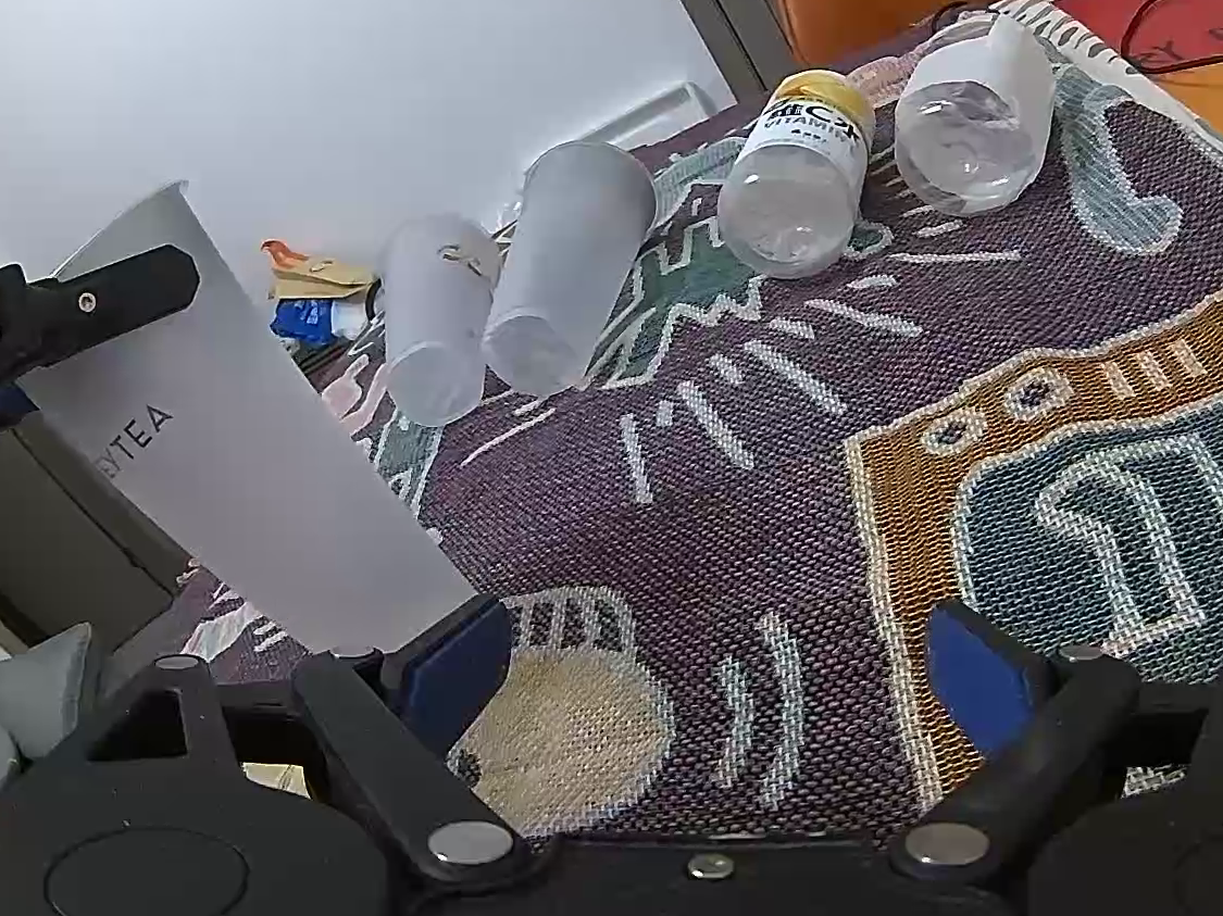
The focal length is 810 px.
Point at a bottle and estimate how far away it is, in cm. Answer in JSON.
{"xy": [786, 205], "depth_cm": 34.1}
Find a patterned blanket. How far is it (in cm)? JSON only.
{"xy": [1131, 411], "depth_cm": 20.8}
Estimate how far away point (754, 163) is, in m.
0.338
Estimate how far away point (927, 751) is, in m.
0.172
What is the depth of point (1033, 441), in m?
0.218
